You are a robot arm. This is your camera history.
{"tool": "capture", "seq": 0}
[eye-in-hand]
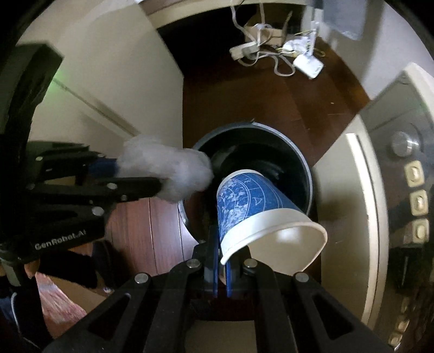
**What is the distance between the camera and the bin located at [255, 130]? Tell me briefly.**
284 millimeters.

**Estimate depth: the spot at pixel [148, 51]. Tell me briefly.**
Looks like 357 millimeters.

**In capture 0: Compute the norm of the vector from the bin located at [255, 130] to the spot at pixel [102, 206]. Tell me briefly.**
My estimate is 267 millimeters.

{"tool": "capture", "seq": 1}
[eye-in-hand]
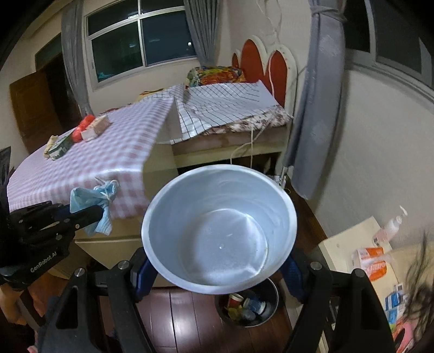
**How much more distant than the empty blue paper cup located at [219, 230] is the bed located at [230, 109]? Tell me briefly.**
Estimated 915 millimeters.

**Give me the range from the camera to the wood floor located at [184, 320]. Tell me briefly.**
Estimated at 585 millimeters.

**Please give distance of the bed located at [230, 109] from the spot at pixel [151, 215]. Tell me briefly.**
Roughly 1097 millimeters in a straight line.

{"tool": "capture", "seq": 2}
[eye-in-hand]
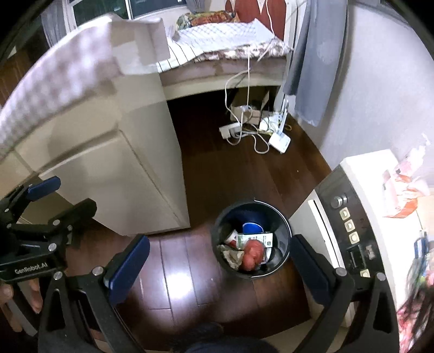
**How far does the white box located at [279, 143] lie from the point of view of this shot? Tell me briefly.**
I'd say 872 millimeters.

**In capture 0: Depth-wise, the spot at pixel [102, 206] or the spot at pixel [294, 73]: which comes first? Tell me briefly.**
The spot at pixel [102, 206] is in front.

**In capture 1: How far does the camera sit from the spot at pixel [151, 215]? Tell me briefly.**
About 91 millimeters.

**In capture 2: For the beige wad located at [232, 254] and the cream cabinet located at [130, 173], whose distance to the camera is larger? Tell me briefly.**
That's the beige wad.

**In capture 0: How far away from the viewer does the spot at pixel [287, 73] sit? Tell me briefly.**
About 531 millimeters.

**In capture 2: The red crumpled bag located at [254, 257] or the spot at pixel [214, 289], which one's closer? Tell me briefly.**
Closer: the red crumpled bag located at [254, 257]

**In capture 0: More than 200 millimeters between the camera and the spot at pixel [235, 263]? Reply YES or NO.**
NO.

